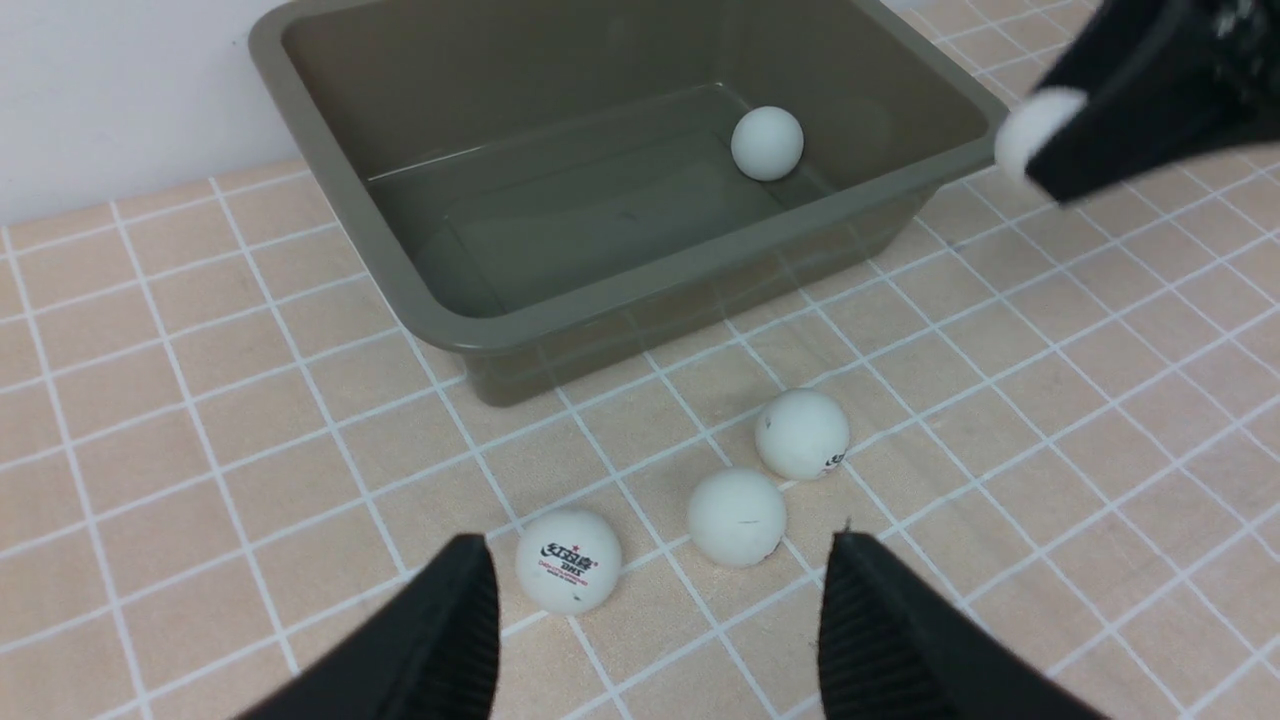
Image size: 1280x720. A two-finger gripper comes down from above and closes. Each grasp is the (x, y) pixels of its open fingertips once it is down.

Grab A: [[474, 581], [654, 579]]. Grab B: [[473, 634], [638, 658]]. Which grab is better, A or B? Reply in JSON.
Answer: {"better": "A", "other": "slips"}

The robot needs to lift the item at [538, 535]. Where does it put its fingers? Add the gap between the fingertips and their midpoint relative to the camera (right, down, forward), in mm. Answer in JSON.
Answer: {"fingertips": [[486, 570], [643, 589]], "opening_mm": 59, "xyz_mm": [-29, 78, 339]}

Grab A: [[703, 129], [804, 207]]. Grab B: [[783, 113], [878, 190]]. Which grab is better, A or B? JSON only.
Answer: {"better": "A", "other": "misses"}

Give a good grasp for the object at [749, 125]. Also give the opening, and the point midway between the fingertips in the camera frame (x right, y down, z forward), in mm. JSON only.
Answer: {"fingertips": [[723, 122], [807, 206]], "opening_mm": 84, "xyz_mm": [70, -121, 526]}

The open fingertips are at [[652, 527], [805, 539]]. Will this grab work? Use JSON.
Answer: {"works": true}

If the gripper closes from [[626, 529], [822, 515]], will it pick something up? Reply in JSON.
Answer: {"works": true}

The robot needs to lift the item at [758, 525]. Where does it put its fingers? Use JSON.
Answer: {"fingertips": [[659, 504], [800, 564]]}

